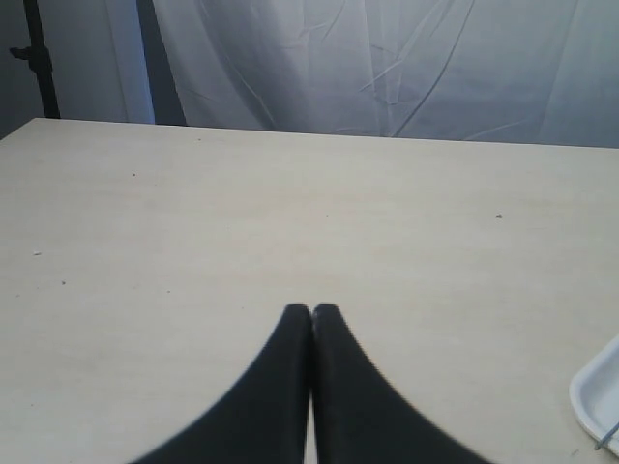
Along the tool's pointing axis, how far past the tip is the white tray at (594,387)? Tell me briefly.

0.158 metres forward.

Looking at the wrist camera feed, what's the up/down separation between the white tray at (594,387) and the gripper's pointing line? Tell me briefly.

Should be 0.151 metres down.

Does the white tray at (594,387) sit on the left-hand side of the gripper in this picture?

no

